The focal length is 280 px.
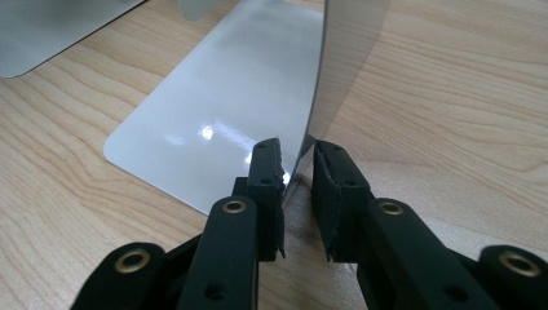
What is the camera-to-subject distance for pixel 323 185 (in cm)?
8.2

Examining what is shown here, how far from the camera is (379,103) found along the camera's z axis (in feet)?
0.44

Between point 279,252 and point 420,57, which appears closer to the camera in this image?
point 279,252

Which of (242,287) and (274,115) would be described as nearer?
(242,287)

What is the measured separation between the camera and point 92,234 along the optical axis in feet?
0.35

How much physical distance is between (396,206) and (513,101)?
0.371 ft

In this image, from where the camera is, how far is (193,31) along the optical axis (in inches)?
6.56

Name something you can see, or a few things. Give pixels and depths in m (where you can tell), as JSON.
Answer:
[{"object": "flat foot plate", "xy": [220, 110], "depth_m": 0.135}, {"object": "upright end plate", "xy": [343, 78]}]

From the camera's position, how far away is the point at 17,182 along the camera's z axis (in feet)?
0.39

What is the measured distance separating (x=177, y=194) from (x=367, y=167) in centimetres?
7.9

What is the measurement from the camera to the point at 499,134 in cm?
12.4

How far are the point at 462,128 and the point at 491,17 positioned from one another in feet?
0.30

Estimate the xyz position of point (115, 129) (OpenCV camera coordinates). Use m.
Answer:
(-0.074, -0.012, 0.131)

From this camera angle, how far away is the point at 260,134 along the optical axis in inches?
5.02

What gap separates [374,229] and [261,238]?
0.03m

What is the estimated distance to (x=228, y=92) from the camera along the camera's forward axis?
0.462 feet

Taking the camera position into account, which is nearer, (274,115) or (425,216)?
(425,216)

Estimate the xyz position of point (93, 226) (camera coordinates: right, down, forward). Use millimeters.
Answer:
(-69, 28, 108)
